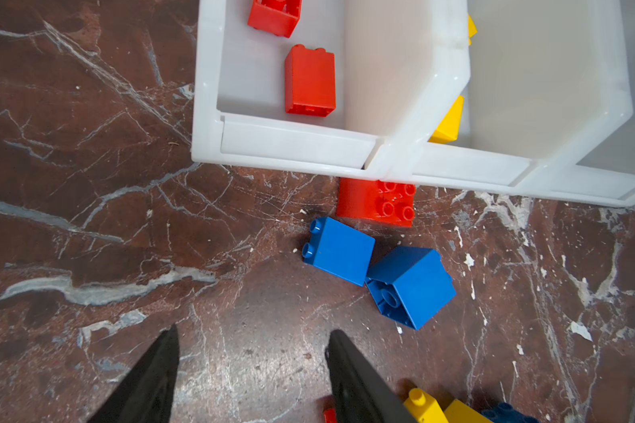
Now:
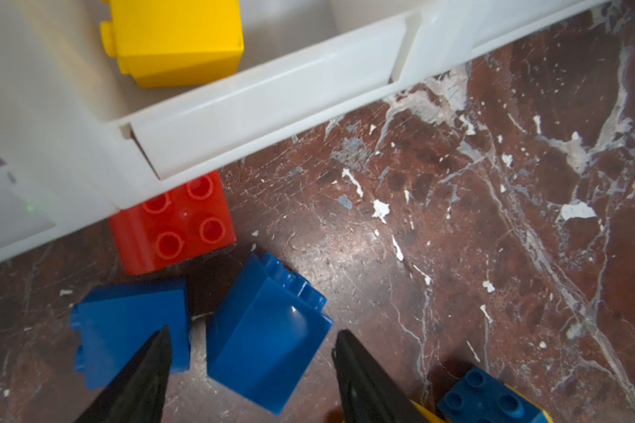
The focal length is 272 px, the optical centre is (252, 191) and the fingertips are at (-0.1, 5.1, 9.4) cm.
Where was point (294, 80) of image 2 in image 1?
[479, 163]
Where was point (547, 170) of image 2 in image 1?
[565, 292]
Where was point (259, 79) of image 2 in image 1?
[470, 155]
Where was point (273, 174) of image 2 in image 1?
[421, 208]
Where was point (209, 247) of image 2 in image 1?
[402, 222]
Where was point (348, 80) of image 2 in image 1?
[496, 175]
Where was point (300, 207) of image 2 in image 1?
[428, 234]
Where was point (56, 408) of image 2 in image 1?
[269, 275]
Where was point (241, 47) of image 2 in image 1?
[455, 138]
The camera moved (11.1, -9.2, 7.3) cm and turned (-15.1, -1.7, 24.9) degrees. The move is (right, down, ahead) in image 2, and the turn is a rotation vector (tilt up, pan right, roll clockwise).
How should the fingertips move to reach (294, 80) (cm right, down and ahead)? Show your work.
In image 1: (479, 163)
Lens distortion: small
Without the rotation = (479, 163) rotated by (15.1, 1.7, -24.9) degrees = (467, -26)
Disparity in x = 467 - 294 = 173 px
Pixels from centre = 467 - 252 = 215 px
Depth = (focal length * move right - pixels from centre * move ahead) / disparity = (272 * 11.1 - 215 * 7.3) / 173 = (3019.2 - 1569.5) / 173 = 1449.7 / 173 = 8.4 cm
Right of the camera: about 1.3 cm
Down from the camera: about -3.2 cm
From the fingertips = (right, down, depth) - fingertips = (1.3, -3.2, 8.4) - (-0.1, 5.1, 9.4) = (1.4, -8.3, -1.0) cm
Would closing now pinch that exact spot? no
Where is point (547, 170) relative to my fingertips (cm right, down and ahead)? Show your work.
In image 1: (565, 292)
Lens distortion: small, but non-square pixels can throw off triangulation
Depth: about 15.7 cm
Right of the camera = (x - centre x) * depth / focal length = (547 - 252) * 15.7 / 272 = 17.0 cm
Down from the camera = (y - centre y) * depth / focal length = (170 - 191) * 15.7 / 272 = -1.2 cm
From the fingertips = (right, down, depth) - fingertips = (17.0, -1.2, 15.7) - (-0.1, 5.1, 9.4) = (17.1, -6.3, 6.3) cm
Would closing now pinch that exact spot? no
